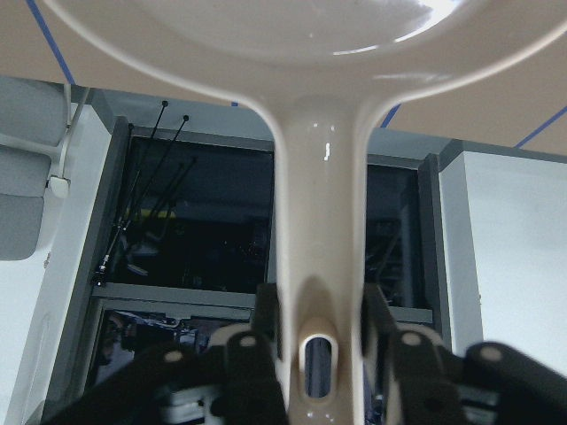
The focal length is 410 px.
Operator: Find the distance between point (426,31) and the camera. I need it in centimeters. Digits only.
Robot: 16.8
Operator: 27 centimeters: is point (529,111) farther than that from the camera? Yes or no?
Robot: Yes.
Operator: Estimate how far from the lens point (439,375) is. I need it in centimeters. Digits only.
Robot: 9.0
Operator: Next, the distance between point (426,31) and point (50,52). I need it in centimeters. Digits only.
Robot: 53.2
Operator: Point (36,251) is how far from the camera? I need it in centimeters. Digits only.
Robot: 121.5
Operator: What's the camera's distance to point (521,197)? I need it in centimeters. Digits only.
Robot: 162.5
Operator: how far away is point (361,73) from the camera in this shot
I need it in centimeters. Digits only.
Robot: 16.0
